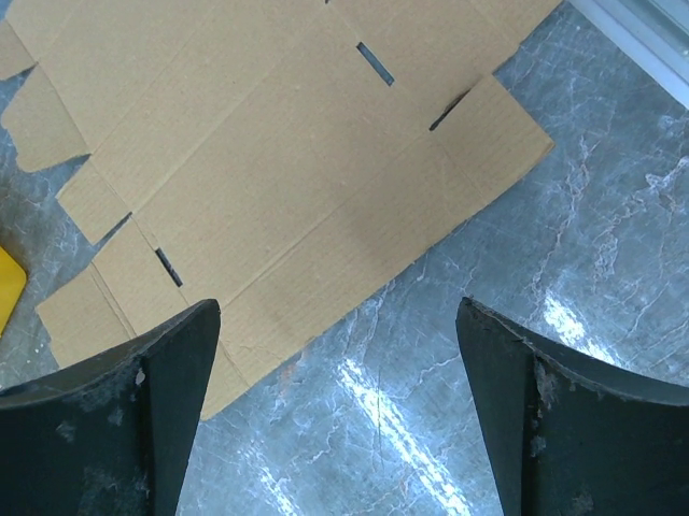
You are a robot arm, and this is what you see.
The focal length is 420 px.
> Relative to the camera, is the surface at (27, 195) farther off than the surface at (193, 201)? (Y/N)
Y
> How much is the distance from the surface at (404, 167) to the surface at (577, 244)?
9.1 cm
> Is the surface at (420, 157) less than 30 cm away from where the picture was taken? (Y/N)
Y
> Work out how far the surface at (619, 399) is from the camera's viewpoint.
6.5 cm
